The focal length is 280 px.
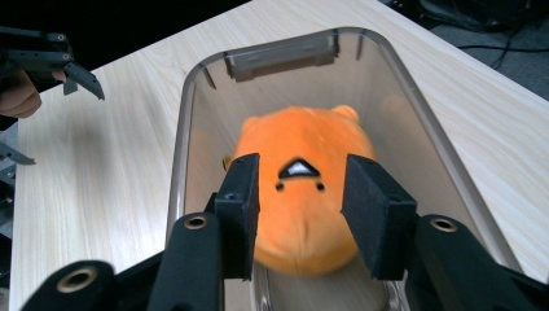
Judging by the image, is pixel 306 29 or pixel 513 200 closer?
pixel 513 200

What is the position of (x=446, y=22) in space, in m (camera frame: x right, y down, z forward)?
(0.885, -0.687, 1.432)

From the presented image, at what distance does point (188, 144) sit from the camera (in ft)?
0.625

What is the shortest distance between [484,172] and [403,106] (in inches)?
6.25

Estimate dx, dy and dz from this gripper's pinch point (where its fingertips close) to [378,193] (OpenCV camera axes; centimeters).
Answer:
(1.9, 0.2, -3.6)

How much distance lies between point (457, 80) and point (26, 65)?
481 mm

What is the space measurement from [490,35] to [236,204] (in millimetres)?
1785

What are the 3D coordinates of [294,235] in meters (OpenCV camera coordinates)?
(0.013, 0.049, 0.173)

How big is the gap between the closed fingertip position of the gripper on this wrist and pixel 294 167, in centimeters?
7.3

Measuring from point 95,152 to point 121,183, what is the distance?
7.6 centimetres

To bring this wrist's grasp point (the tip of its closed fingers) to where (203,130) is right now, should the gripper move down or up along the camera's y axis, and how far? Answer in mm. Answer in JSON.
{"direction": "up", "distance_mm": 29}

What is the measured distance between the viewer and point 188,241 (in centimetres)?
6.2

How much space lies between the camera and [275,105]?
28.2cm

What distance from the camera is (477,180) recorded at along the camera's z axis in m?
0.276

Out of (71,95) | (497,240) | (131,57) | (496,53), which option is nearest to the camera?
(497,240)

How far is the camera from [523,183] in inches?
10.53

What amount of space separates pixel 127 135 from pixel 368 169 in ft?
1.238

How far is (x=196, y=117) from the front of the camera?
21.3 cm

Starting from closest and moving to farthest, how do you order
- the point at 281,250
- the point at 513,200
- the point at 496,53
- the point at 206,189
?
the point at 281,250 < the point at 206,189 < the point at 513,200 < the point at 496,53

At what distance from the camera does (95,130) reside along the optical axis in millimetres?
401

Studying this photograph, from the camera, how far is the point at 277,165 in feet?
0.623

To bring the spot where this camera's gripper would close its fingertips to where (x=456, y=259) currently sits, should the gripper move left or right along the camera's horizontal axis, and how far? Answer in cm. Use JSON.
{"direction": "right", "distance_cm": 2.8}

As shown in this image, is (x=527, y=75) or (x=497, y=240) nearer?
(x=497, y=240)

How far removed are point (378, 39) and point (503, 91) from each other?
22.0 centimetres

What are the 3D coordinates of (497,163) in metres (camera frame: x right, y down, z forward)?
(0.227, 0.008, 0.282)

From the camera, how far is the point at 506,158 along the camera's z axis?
28.4 cm
